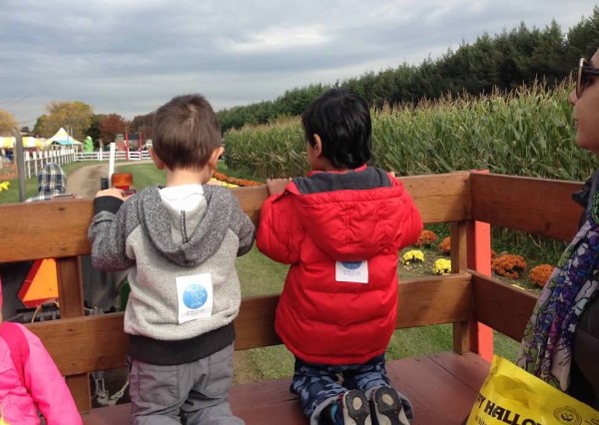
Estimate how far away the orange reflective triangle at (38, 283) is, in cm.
330.7
